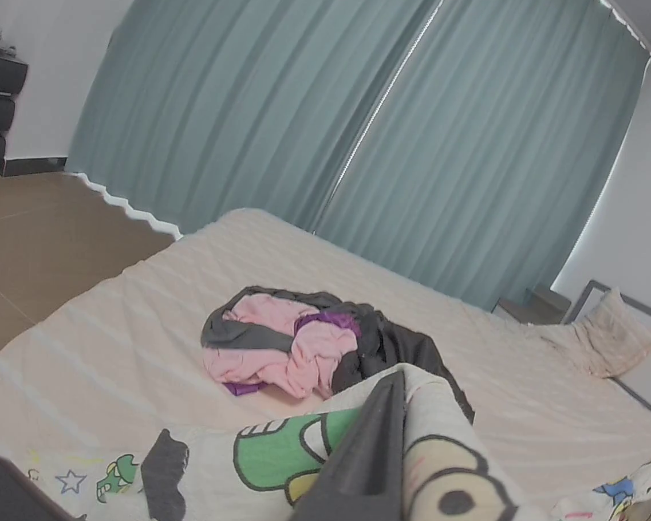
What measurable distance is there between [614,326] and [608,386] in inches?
13.31

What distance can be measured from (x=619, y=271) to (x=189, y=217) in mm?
2545

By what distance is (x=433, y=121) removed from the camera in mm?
1409

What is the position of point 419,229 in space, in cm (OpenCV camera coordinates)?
(52.4, -16.9, 159.8)

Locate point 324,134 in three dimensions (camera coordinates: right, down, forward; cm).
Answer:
(-2.3, -64.1, 145.3)

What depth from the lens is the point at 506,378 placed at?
0.742 meters

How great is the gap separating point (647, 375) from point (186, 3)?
3.100 meters

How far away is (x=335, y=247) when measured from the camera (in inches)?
52.32

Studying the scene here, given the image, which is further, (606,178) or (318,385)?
(606,178)

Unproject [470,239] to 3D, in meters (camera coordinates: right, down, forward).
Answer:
(0.850, -0.118, 1.612)

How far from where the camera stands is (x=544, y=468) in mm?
407

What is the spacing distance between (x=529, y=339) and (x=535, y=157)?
111.2 cm

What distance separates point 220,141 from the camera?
4.958 ft

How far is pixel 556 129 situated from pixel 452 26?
939 millimetres

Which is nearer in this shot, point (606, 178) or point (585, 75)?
point (585, 75)

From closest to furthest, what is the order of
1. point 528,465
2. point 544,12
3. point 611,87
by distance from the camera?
point 528,465 → point 544,12 → point 611,87

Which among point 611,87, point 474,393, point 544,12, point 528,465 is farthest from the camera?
point 611,87

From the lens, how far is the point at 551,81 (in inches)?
49.98

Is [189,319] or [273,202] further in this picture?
[273,202]

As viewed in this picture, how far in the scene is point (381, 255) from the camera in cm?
164.9

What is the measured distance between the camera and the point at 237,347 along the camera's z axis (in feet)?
1.399

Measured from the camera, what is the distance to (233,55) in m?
1.362

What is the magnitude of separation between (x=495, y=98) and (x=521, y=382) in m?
1.498
